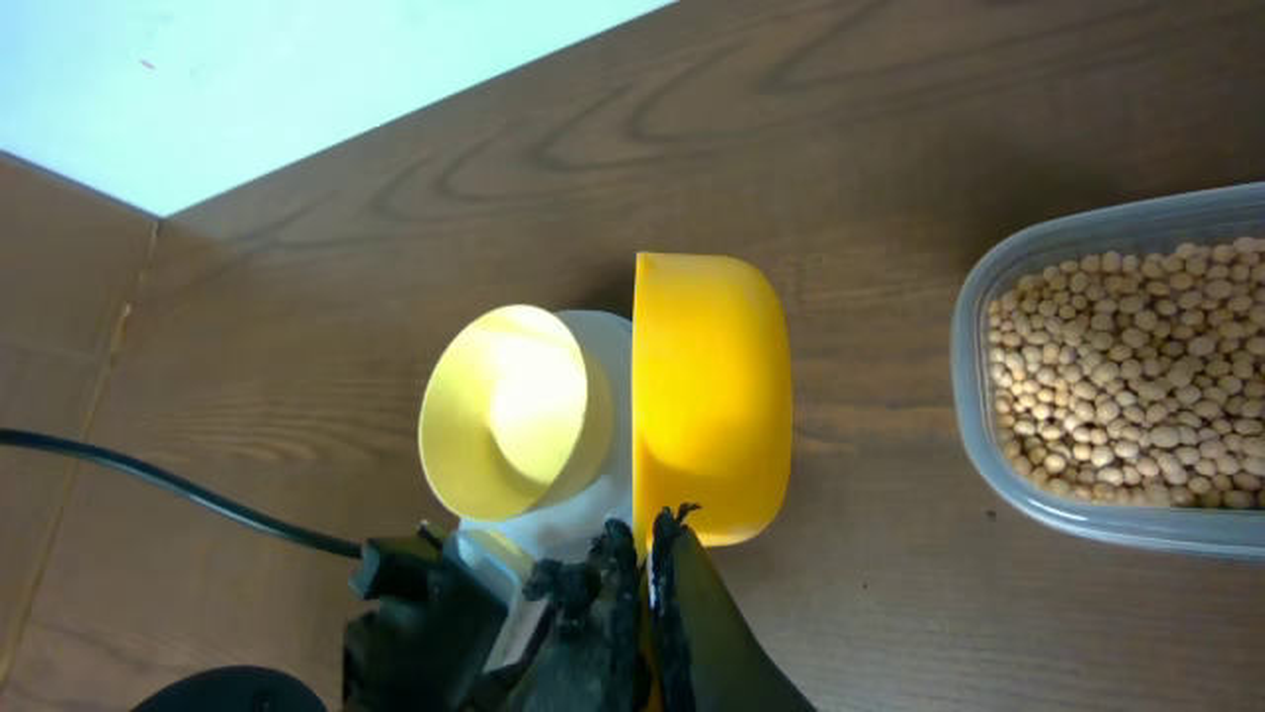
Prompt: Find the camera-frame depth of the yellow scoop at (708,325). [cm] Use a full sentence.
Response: The distance from the camera to the yellow scoop at (708,325) is 11cm.

